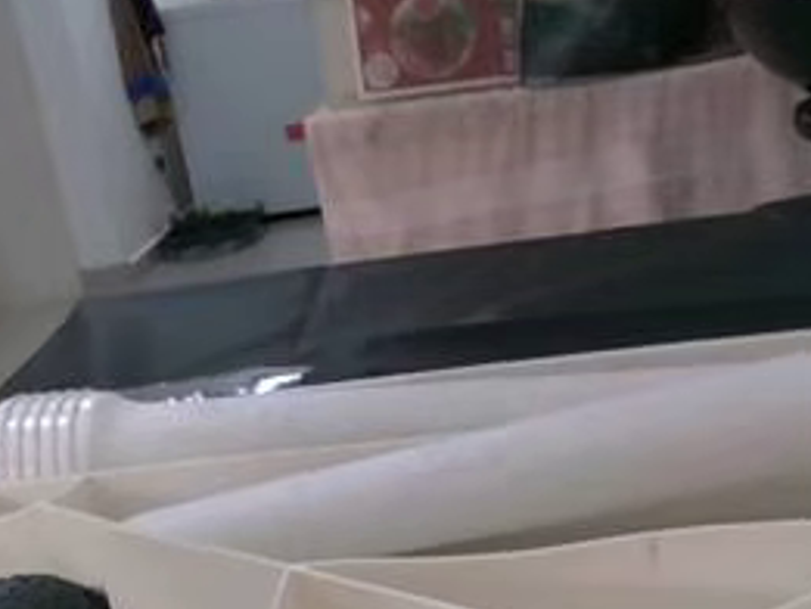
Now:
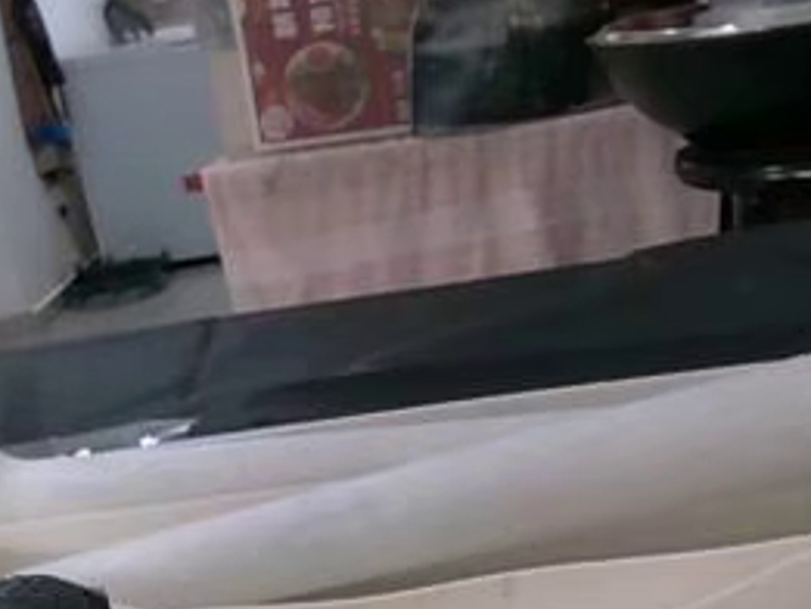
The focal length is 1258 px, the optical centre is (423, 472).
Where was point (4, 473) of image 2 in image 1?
[120, 416]
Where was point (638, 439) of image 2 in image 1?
[793, 395]
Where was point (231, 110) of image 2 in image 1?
[335, 58]
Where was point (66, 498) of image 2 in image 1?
[184, 443]
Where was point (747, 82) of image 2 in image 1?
out of view
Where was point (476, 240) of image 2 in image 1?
[582, 195]
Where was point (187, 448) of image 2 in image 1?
[305, 395]
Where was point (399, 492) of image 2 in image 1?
[534, 445]
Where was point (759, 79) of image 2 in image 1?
out of view
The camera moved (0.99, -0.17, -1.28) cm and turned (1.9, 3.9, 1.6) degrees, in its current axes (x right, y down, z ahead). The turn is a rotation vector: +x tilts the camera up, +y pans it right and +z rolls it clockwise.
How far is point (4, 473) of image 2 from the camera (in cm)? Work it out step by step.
Match in image 1: (120, 416)
Lens distortion: small
Without the rotation = (120, 416) rotated by (-1.9, -3.9, -1.6) degrees = (27, 467)
Shift in x = 27 − 4 = 23 px
Pixels from centre = 27 − 423 = -396 px
Depth = (focal length × move right − pixels from centre × move ahead) / shift = (1258 × 0.99 − (-396) × (-1.28)) / 23 = (1245.42 − 506.88) / 23 = 738.54 / 23 = 32.1 cm
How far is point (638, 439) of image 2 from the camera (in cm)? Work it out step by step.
Match in image 1: (793, 395)
Lens distortion: small
Without the rotation = (793, 395) rotated by (-1.9, -3.9, -1.6) degrees = (699, 429)
Shift in x = 699 − 638 = 61 px
Pixels from centre = 699 − 423 = 276 px
Depth = (focal length × move right − pixels from centre × move ahead) / shift = (1258 × 0.99 − 276 × (-1.28)) / 61 = (1245.42 − (-353.28)) / 61 = 1598.7 / 61 = 26.2 cm
